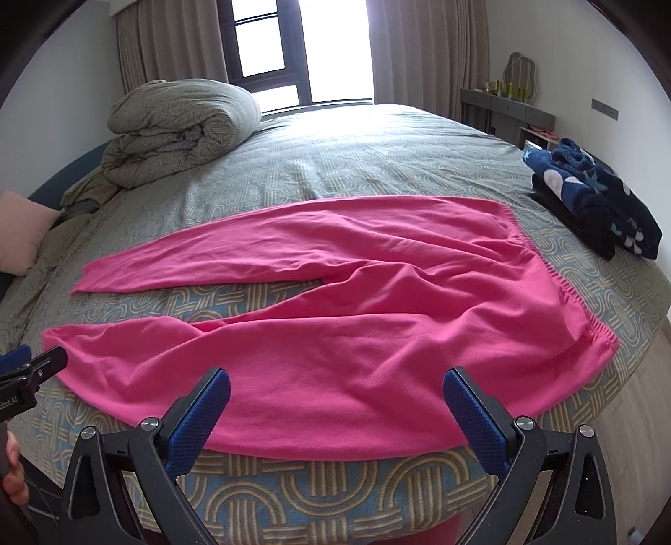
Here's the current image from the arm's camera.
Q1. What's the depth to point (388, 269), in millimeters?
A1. about 238 mm

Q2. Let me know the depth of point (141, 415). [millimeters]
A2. about 168 mm

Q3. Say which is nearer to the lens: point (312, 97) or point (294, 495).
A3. point (294, 495)

